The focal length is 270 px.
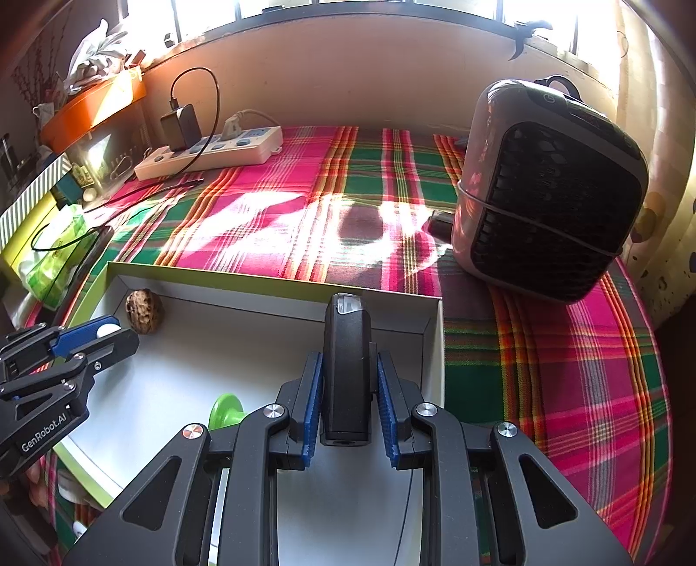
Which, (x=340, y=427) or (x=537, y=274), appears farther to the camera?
(x=537, y=274)

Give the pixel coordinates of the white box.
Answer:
(429,340)

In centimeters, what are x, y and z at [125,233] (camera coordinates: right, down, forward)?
(-25.6, -6.9, 22.8)

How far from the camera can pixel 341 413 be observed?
0.093 m

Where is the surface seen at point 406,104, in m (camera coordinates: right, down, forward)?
(0.092, -0.284, 0.326)

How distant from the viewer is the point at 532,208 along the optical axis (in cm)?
10.8

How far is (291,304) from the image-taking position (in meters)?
0.143

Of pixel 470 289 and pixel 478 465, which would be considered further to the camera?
pixel 470 289

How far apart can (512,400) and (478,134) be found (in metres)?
0.145

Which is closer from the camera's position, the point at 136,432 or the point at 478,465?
the point at 478,465

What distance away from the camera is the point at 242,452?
59mm

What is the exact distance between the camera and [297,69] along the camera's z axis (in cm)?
30.5

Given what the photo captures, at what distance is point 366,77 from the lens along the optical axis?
30.4cm

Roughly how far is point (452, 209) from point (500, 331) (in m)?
0.126

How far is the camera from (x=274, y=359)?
139mm

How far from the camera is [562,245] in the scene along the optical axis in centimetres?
11.1

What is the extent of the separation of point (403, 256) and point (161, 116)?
563mm

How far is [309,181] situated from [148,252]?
17.3 cm
